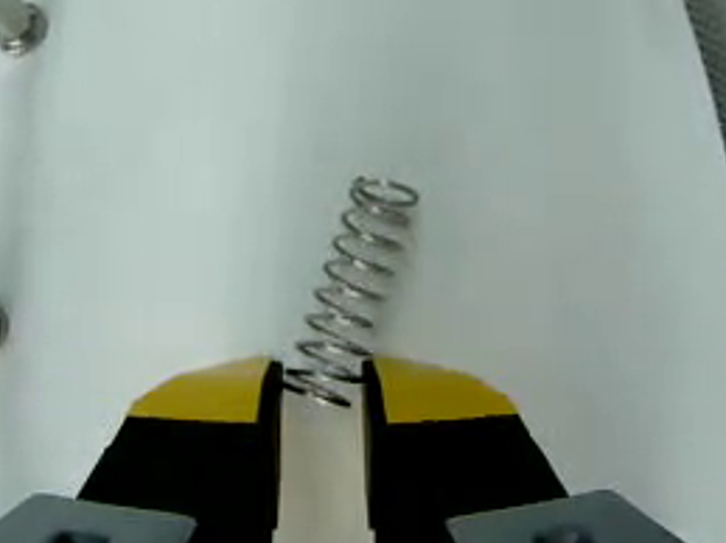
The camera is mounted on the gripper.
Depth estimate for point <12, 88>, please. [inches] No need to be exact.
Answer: Roughly 6 inches.
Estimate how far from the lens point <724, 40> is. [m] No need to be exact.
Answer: Roughly 0.17 meters.
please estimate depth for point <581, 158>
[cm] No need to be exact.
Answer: Roughly 15 centimeters.
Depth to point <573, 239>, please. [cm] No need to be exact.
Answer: Roughly 15 centimeters.
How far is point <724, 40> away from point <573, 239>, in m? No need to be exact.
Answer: Roughly 0.10 meters.
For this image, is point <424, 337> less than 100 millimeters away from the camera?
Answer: No.
